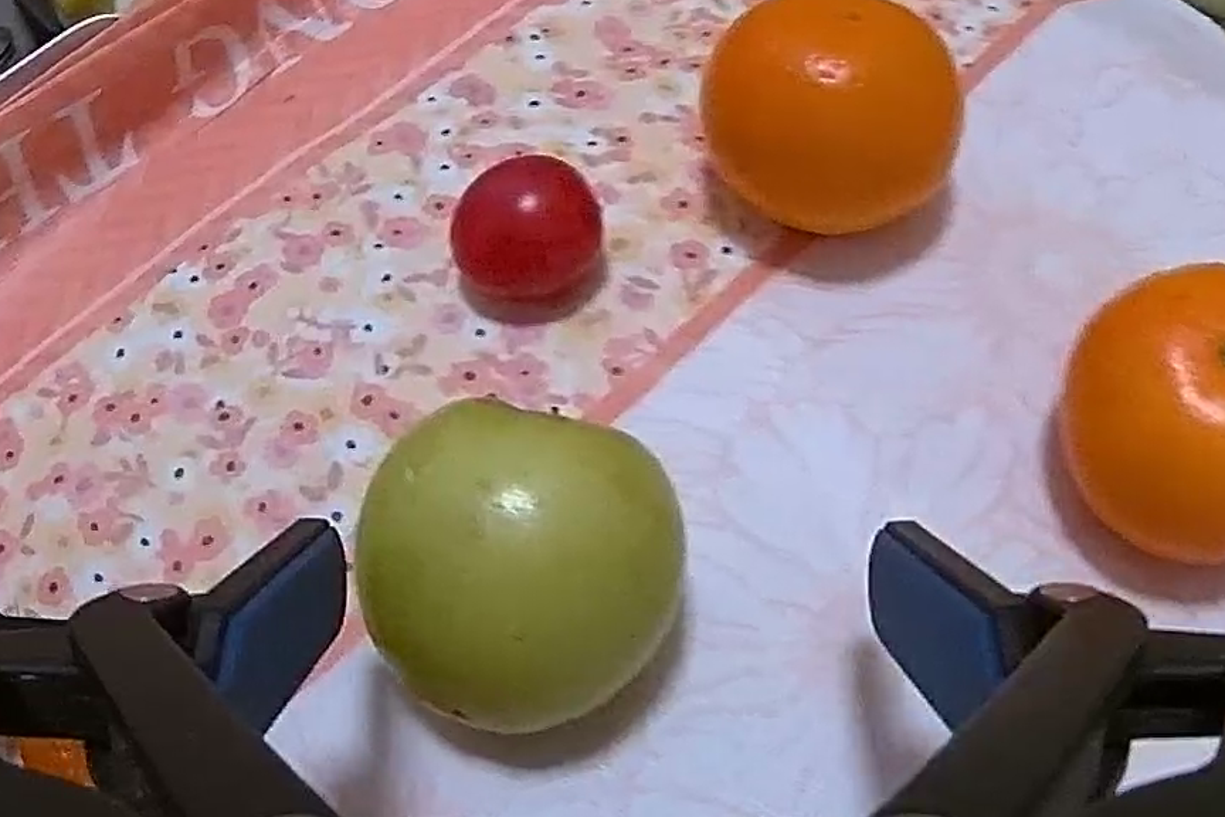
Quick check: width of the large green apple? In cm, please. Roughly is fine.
5cm

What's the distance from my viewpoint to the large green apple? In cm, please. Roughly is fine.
15cm

